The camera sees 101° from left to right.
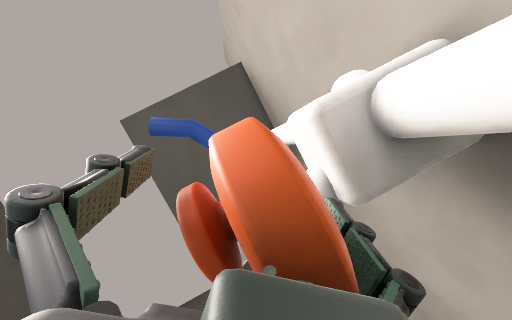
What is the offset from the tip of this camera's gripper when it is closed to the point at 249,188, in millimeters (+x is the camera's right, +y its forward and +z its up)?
(9, -98, 12)

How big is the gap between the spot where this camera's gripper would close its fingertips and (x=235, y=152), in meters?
0.092

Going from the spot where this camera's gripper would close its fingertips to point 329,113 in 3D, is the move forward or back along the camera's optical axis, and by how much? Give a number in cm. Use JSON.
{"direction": "forward", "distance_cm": 6.5}

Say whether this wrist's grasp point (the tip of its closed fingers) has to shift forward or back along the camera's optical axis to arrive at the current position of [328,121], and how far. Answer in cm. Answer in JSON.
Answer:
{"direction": "forward", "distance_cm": 6.5}

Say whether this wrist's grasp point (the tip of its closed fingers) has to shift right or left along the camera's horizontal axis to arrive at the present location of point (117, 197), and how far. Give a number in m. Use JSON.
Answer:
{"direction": "left", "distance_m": 0.066}

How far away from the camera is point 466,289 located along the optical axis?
0.487 m

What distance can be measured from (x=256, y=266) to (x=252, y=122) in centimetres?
5.7

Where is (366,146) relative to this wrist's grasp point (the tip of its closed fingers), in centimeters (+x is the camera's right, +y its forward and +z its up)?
(13.6, 7.1, 3.7)

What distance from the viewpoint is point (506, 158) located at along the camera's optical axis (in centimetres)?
28.9

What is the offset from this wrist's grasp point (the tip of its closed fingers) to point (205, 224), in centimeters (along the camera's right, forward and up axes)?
(-1.6, -5.3, -1.4)

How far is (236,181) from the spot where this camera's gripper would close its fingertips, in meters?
0.097

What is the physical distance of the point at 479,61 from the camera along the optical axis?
134 millimetres

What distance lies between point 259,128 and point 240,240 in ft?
0.145

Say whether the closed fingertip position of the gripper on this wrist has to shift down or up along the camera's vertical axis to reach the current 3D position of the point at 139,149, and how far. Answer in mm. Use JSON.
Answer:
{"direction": "up", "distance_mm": 29}

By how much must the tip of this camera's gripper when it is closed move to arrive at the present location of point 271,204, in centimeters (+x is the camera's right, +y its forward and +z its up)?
(1.7, -10.1, 0.7)

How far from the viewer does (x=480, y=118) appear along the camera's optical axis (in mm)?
144

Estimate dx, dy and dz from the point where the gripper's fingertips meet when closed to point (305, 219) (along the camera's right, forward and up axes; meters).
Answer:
(0.027, -0.102, 0.003)

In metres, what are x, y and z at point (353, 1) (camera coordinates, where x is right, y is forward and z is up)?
(0.180, 0.394, 0.292)

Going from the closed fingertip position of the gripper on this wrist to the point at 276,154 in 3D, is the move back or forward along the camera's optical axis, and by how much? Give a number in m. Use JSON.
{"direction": "back", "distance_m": 0.094}

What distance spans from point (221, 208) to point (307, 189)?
8.3 cm
